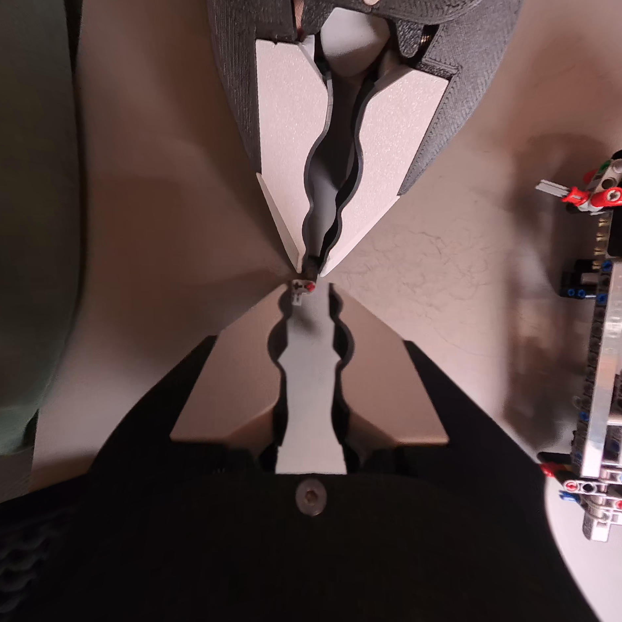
delta depth the surface at (x=105, y=118) vs the surface at (x=209, y=382)? A rough figure will do.
Answer: Approx. 0.08 meters.
Using depth, how far is the surface at (x=209, y=382) from the surface at (x=482, y=202)? A rough figure will do.
Answer: Approx. 0.19 meters.
Where along the depth axis is the surface at (x=537, y=95), counting from the camera? A rough figure will do.
Answer: Approx. 0.16 meters.
Depth to the surface at (x=482, y=202), please. A rough figure will do.
Answer: Approx. 0.17 meters.
Find the real distance, not the image one, between the surface at (x=109, y=102) and the surface at (x=105, y=118). A rough figure will do.
Answer: Approx. 0.01 meters.
Pick the farther one: the surface at (x=372, y=182) or the surface at (x=109, y=102).
Answer: The surface at (x=109, y=102).
